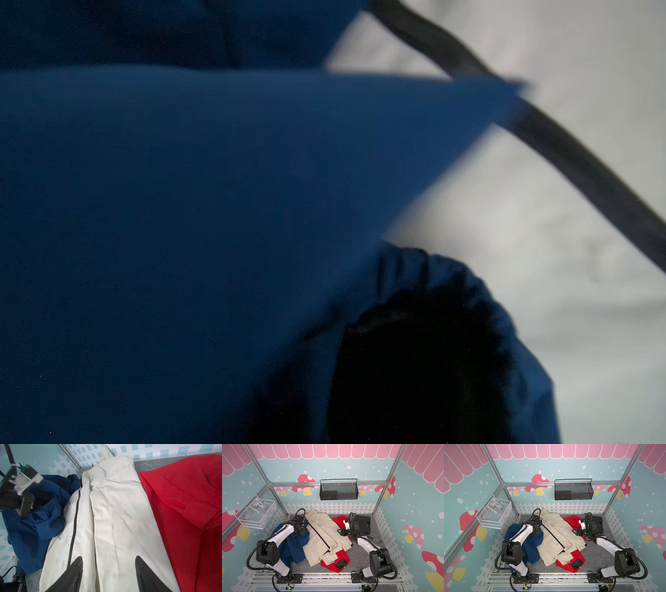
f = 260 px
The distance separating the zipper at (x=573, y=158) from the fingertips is 0.123 metres.
